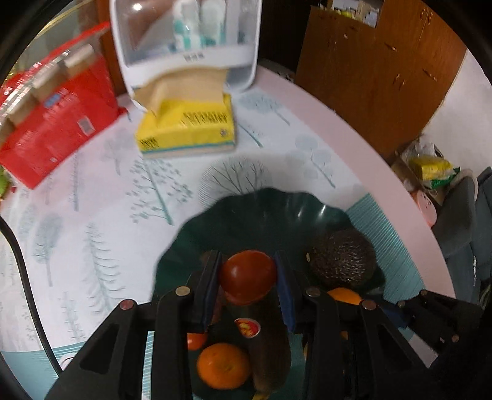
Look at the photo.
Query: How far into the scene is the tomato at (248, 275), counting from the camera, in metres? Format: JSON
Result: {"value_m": 0.094}
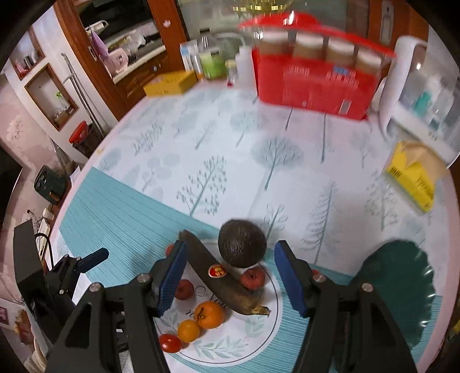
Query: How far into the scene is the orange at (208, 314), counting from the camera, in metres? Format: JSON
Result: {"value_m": 0.180}
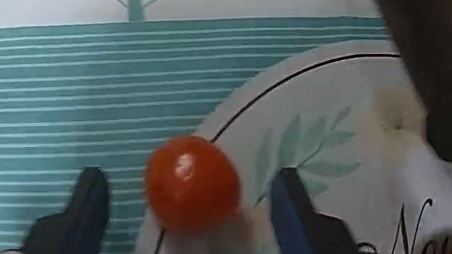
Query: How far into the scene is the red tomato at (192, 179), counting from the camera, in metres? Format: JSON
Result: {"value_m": 0.118}
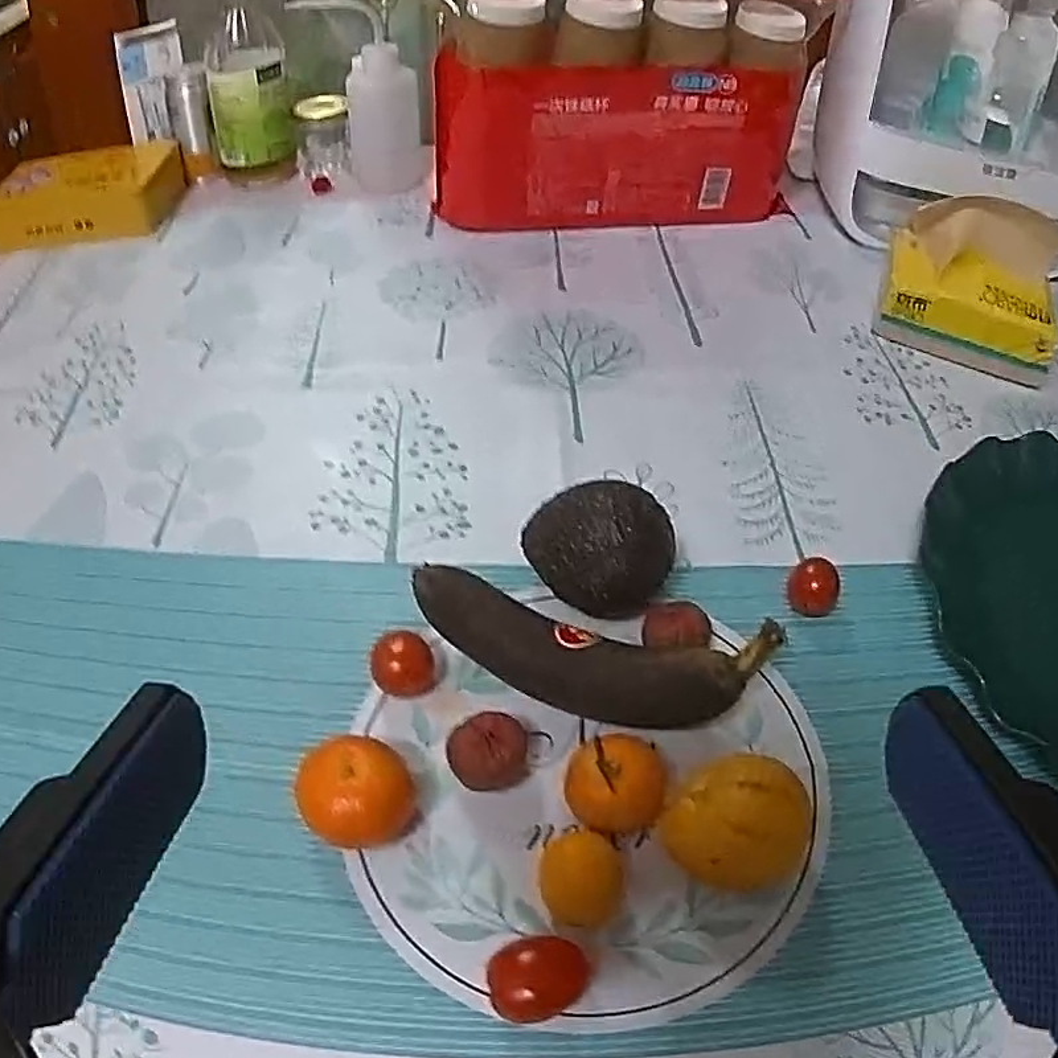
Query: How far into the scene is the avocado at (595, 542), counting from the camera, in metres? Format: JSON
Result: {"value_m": 0.343}
